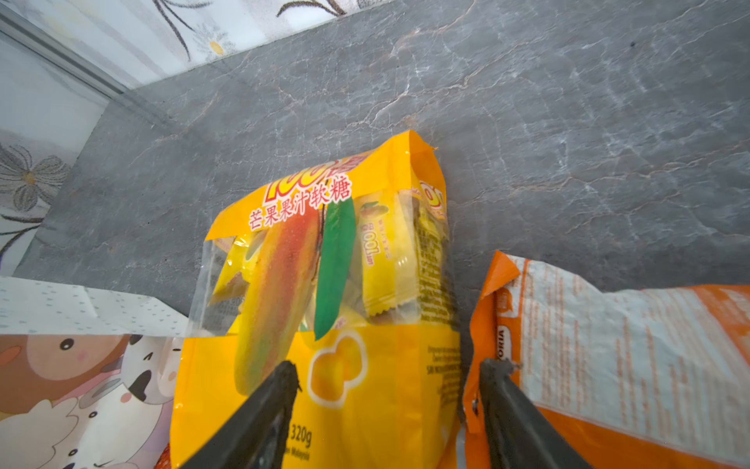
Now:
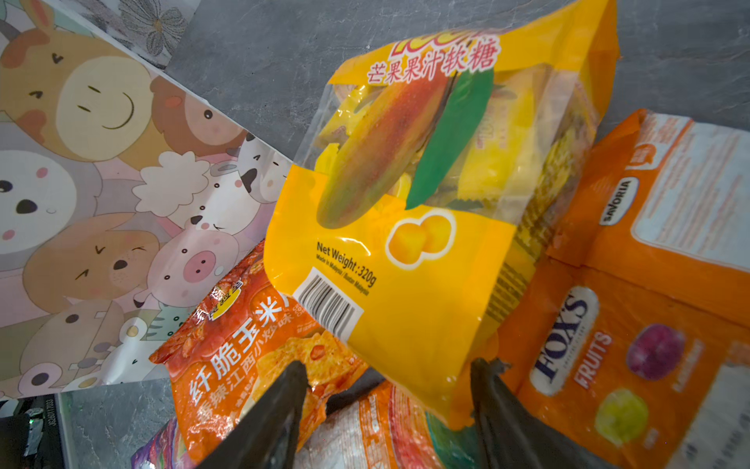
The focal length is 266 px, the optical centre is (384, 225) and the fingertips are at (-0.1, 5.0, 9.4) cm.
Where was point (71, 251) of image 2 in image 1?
out of view
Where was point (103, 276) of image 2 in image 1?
out of view
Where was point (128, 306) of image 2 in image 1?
out of view
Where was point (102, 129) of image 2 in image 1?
out of view
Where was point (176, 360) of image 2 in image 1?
out of view
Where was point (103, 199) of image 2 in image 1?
out of view
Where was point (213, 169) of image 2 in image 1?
[83, 400]
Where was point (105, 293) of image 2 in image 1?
out of view
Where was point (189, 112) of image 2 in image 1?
[36, 355]
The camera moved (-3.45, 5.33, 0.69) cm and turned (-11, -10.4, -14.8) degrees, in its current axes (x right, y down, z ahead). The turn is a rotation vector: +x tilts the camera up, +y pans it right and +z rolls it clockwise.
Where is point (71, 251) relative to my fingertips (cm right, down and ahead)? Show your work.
In image 1: out of view, so can't triangulate
Depth ≈ 14.8 cm
Right of the camera = (x - centre x) · depth / focal length = (71 - 384) · 14.8 / 266 = -17.4 cm
Down from the camera = (y - centre y) · depth / focal length = (251 - 225) · 14.8 / 266 = 1.4 cm
From the fingertips = (right, down, depth) - fingertips = (-17.4, 1.4, 14.8) - (-0.1, 5.0, 9.4) = (-17.3, -3.6, 5.4) cm
Is that point where the fingertips would close? no
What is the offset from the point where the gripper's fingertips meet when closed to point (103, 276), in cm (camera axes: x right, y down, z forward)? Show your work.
In image 1: out of view, so can't triangulate
Depth ≈ 16.6 cm
Right of the camera ≈ -17.7 cm
Down from the camera ≈ 3.0 cm
From the fingertips = (right, down, depth) - fingertips = (-17.7, 3.0, 16.6) - (-0.1, 5.0, 9.4) = (-17.6, -2.0, 7.2) cm
Is that point where the fingertips would close? no
